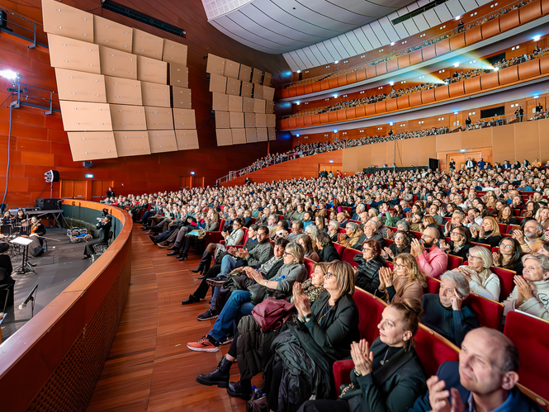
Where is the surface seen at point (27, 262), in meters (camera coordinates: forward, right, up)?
(5.37, -4.25, -0.98)

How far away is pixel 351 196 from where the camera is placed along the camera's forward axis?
683cm

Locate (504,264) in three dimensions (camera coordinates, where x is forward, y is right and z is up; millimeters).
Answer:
(2175, 1700, -431)

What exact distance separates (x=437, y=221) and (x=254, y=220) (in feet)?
10.4

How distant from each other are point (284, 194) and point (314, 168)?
8303 mm

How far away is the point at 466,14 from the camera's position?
13804mm

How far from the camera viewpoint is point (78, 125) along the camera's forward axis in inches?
432

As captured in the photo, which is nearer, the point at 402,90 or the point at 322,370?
the point at 322,370

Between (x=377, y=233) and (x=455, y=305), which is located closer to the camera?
(x=455, y=305)

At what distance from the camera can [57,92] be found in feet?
36.1

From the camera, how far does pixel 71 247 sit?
712 centimetres

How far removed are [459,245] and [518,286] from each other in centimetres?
106

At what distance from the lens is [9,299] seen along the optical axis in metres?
3.51

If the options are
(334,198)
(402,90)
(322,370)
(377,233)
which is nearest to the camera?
(322,370)

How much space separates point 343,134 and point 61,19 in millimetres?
14590

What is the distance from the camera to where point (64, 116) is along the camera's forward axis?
10.7 m

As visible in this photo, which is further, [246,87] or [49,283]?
[246,87]

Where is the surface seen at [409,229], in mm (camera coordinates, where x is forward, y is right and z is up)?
(3882, 1769, -311)

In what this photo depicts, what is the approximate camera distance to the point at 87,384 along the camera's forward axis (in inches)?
66.8

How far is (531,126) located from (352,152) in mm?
7431

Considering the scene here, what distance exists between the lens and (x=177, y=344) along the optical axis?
2.33m

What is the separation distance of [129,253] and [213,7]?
1517 cm

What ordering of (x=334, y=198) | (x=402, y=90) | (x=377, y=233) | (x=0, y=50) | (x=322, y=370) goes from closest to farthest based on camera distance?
(x=322, y=370) < (x=377, y=233) < (x=334, y=198) < (x=0, y=50) < (x=402, y=90)
